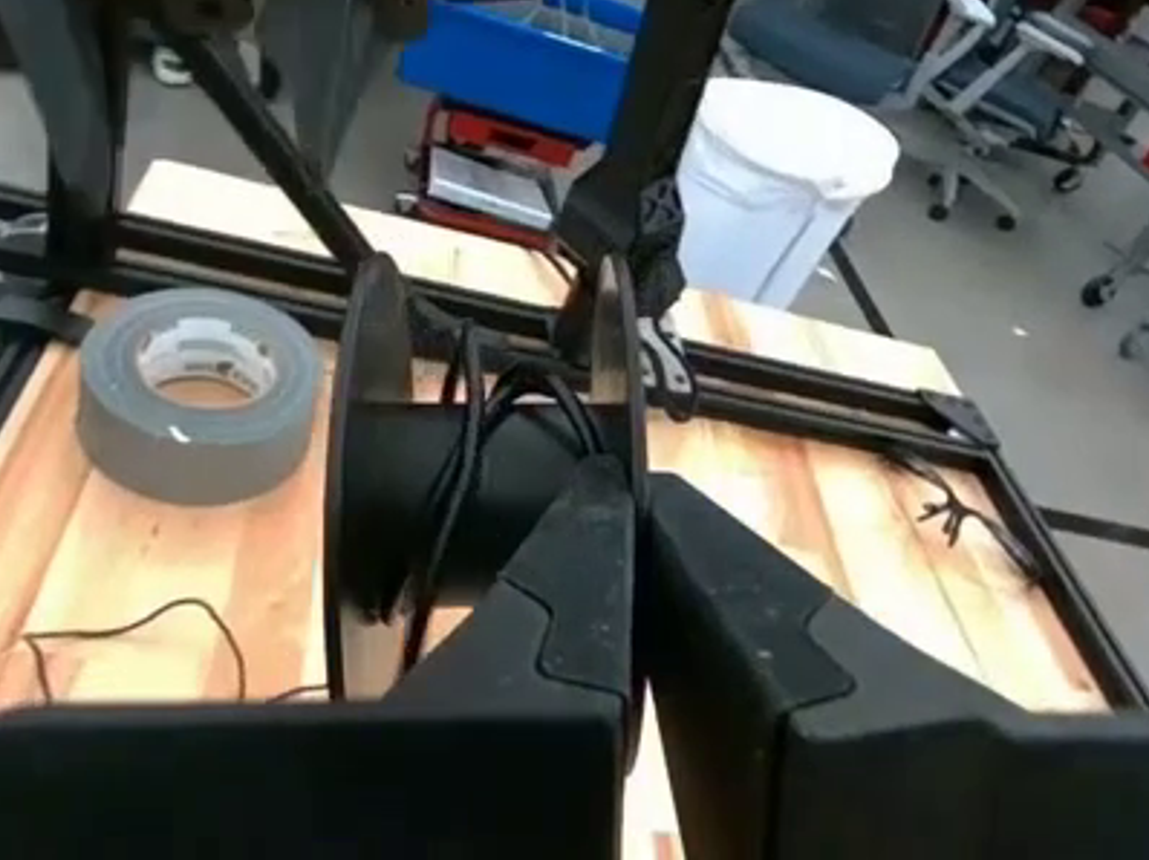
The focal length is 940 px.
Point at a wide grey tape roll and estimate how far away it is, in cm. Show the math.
Pixel: (186, 454)
Opposite edges: (82, 391), (313, 402)
Apparent size = sqrt((313 - 82)**2 + (402 - 391)**2) = 231 px
Real size ~ 12.2 cm
Distance from the camera = focal length * real size / apparent size = 940 * 12.2 / 231 = 49.6 cm
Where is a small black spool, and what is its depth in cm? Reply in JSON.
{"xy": [399, 460], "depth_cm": 12.4}
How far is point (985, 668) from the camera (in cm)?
62.2
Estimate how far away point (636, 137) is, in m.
0.594
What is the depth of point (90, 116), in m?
0.185
